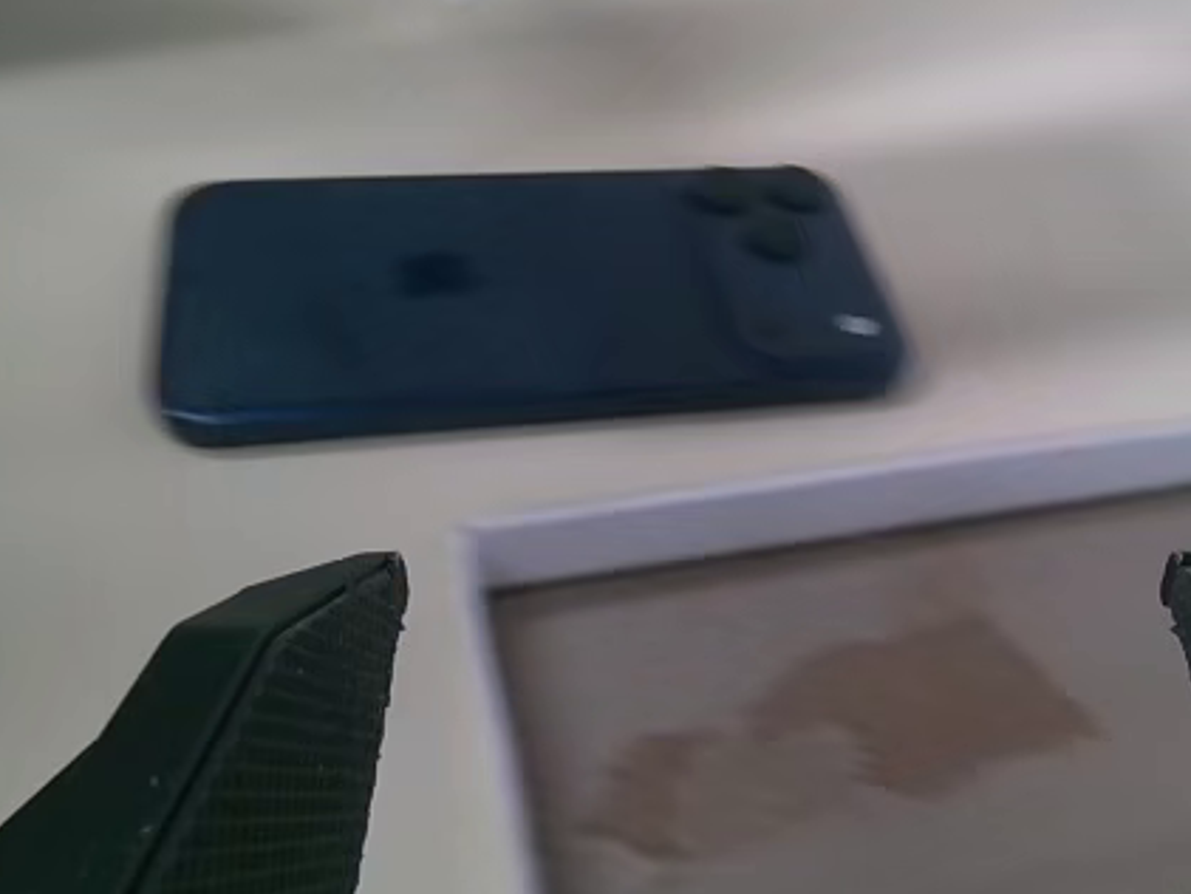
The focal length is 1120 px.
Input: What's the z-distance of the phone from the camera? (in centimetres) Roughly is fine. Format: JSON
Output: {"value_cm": 24}
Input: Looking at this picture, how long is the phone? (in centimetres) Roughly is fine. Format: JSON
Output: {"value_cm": 15}
